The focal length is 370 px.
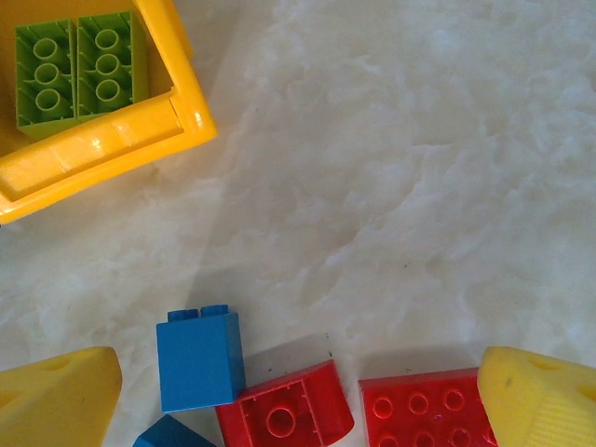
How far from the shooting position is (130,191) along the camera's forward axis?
0.212m

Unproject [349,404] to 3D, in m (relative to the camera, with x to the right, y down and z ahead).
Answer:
(0.026, 0.090, 0.186)

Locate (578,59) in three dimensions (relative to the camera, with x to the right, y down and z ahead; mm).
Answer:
(169, -102, 219)

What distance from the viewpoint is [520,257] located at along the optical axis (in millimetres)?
197

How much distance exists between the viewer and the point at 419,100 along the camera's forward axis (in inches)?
8.56

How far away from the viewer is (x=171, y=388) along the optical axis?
6.30 inches

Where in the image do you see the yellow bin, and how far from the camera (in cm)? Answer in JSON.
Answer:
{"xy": [103, 140], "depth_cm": 17.5}

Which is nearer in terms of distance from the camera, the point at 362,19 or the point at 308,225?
the point at 308,225

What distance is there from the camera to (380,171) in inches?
8.25

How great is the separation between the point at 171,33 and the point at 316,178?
0.101m

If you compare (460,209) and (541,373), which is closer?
(541,373)

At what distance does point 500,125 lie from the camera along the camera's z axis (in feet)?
0.697

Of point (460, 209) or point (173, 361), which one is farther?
point (460, 209)

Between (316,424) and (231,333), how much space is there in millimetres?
56

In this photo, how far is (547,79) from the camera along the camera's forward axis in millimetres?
217

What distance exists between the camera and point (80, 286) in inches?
7.97

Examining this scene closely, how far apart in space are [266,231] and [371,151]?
0.076 metres
